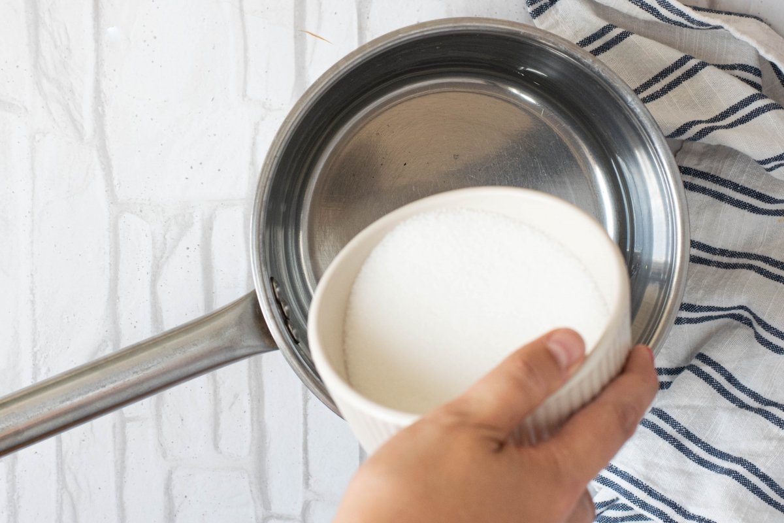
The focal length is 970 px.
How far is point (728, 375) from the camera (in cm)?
36.6
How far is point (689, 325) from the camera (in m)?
0.370
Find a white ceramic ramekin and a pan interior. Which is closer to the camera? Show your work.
White ceramic ramekin: pixel (517, 208), depth ~ 28.4 cm
Pan interior: pixel (454, 146), depth ~ 38.4 cm
Comparison: 28.4 < 38.4
Answer: white ceramic ramekin
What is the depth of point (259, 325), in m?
0.345
